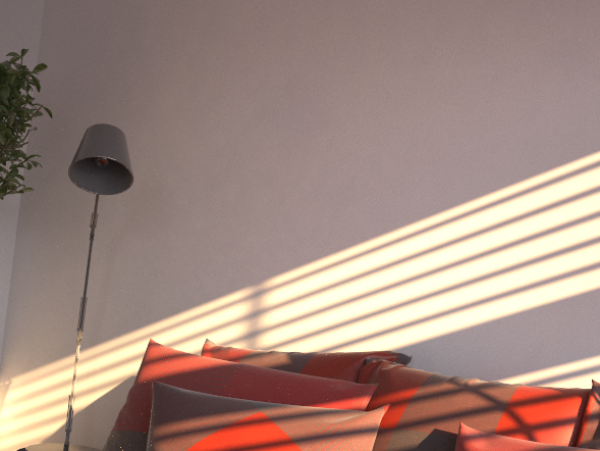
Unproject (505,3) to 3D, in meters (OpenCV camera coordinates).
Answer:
(0.60, -0.64, 2.67)

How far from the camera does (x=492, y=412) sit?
2.16 m

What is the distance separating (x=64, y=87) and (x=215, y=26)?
916 millimetres

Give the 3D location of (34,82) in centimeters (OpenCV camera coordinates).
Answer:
(-99, -53, 344)

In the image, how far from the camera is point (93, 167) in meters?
2.89

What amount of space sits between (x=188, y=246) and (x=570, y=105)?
1.52 metres

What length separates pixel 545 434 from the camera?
6.83 feet

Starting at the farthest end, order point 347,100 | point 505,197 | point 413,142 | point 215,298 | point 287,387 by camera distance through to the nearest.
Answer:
point 215,298
point 347,100
point 413,142
point 505,197
point 287,387

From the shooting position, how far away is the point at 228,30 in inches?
134

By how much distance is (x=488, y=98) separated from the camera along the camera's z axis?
2.66 metres

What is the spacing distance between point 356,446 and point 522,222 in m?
0.83

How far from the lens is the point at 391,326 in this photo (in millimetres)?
2759

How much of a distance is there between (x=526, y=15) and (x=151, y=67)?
1614 mm

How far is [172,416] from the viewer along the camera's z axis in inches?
87.0

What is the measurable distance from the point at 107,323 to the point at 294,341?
3.23 ft

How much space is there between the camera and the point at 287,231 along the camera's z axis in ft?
10.1

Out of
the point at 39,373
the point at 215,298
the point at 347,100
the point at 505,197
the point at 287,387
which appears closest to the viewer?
the point at 287,387

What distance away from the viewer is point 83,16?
4001 millimetres

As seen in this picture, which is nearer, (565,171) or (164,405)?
(164,405)

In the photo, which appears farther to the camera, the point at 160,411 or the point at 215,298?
the point at 215,298

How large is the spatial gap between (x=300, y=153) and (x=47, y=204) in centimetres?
143

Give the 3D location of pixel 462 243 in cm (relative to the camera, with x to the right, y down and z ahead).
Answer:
(48, 5, 264)

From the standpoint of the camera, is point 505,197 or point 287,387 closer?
point 287,387
